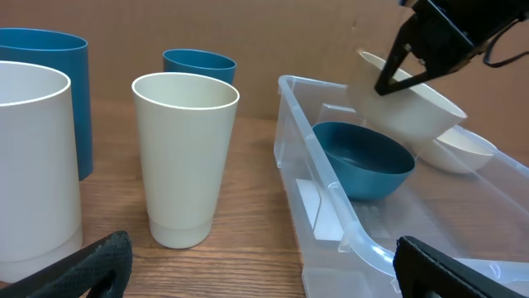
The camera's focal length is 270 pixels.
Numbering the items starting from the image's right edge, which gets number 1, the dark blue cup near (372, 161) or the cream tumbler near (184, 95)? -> The dark blue cup.
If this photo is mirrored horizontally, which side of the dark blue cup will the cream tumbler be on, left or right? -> Right.
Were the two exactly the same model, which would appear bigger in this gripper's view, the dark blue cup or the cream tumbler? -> The cream tumbler.
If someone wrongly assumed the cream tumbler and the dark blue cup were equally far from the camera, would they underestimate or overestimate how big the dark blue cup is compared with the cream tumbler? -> Underestimate.
